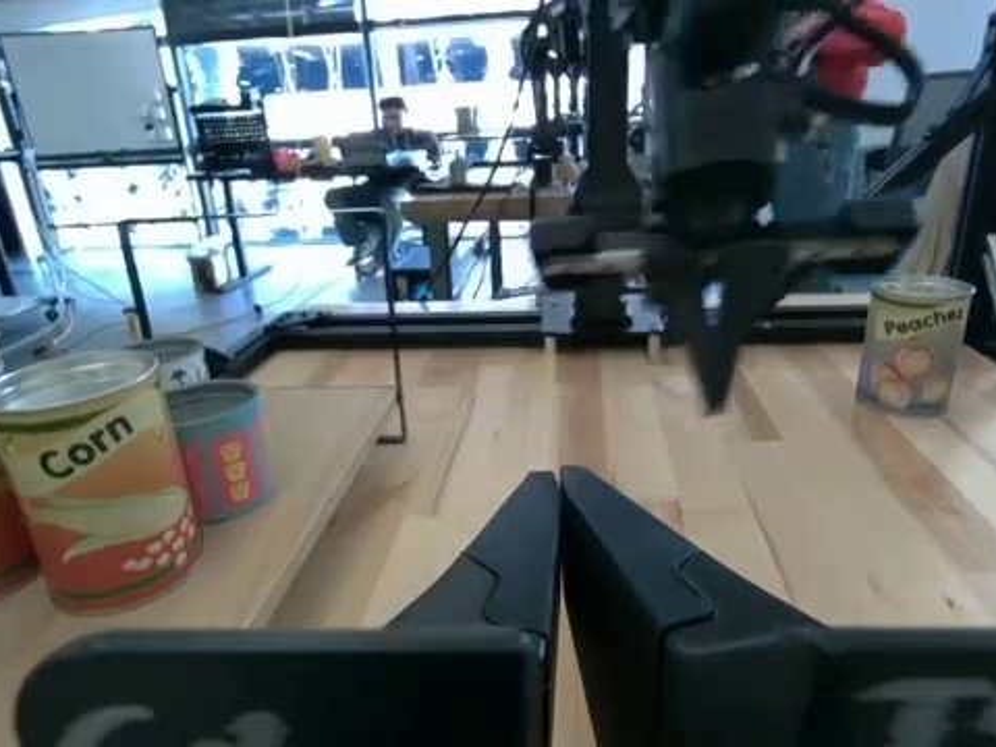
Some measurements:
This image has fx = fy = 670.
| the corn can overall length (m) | 0.114 |
